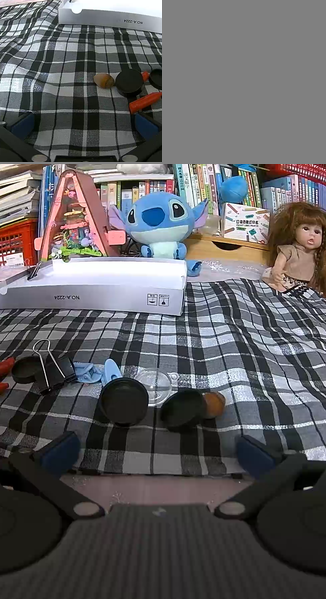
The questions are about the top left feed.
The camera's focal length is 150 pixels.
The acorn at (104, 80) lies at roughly 17 cm from the camera.
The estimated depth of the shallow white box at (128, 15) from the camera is 26 cm.
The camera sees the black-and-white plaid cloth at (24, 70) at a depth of 19 cm.
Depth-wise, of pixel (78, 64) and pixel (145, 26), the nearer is pixel (78, 64).
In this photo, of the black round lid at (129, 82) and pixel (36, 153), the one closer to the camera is pixel (36, 153).
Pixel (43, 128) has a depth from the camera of 14 cm.
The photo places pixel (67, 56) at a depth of 22 cm.
